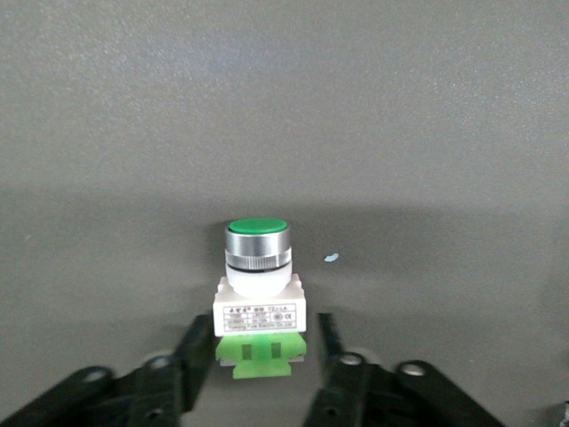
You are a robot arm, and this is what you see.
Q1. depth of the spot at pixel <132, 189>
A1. About 15.0 centimeters.

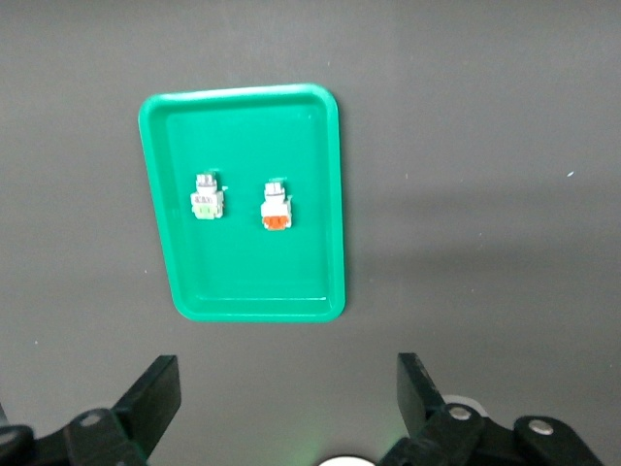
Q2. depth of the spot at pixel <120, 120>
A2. About 52.6 centimeters.

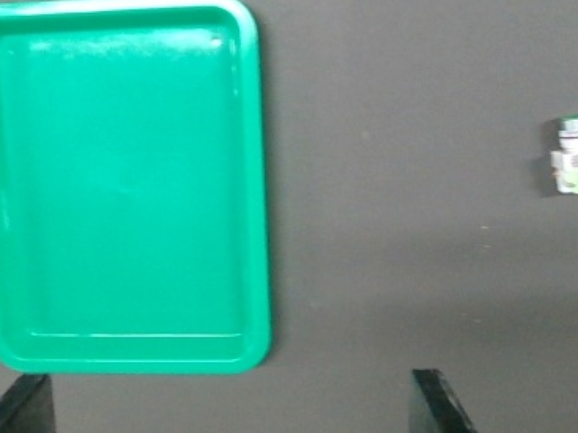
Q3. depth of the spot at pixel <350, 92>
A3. About 52.2 centimeters.

